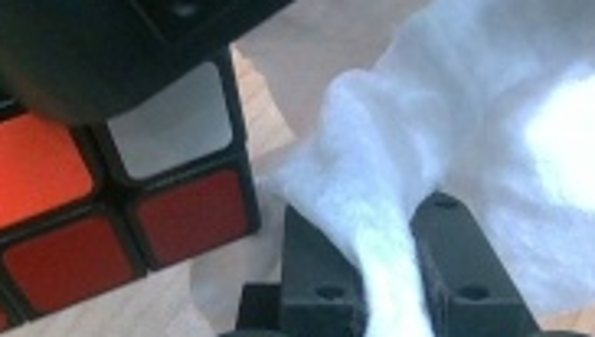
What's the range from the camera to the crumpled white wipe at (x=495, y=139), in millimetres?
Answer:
99
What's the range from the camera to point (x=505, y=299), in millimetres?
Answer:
77
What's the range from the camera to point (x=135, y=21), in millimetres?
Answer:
68
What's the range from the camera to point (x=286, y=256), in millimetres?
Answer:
87
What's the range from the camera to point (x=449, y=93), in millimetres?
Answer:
97
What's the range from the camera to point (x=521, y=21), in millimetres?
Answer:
96
